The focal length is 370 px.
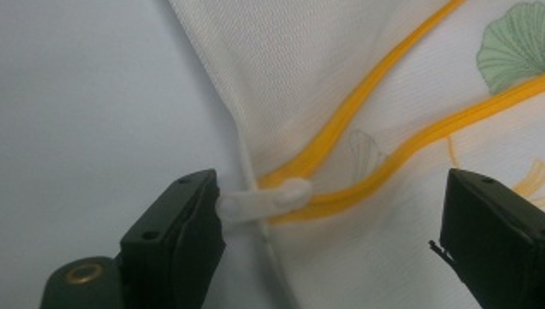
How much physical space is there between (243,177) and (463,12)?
11.0cm

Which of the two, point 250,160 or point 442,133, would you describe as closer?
point 250,160

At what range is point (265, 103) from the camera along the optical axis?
100 mm

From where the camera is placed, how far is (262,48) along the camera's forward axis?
10.1cm

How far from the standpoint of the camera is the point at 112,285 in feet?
0.202

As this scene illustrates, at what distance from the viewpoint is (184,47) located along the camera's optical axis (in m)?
0.114

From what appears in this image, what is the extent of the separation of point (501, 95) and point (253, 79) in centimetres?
10.0

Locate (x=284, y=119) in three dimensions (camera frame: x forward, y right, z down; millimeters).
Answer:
(100, 3, -9)

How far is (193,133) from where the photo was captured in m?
0.113

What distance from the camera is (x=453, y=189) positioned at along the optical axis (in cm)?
9.0

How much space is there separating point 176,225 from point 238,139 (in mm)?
32

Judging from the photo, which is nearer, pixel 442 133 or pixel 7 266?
pixel 7 266

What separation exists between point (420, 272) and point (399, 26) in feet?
0.279

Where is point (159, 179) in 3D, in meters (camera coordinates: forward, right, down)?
(0.109, -0.033, 0.007)

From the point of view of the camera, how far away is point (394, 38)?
13.0 centimetres

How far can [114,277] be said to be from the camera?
6.4 cm

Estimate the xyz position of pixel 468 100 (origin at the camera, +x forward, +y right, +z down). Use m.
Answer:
(0.135, 0.073, -0.020)

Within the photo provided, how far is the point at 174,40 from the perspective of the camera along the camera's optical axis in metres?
0.115

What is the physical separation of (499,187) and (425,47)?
2.76 inches
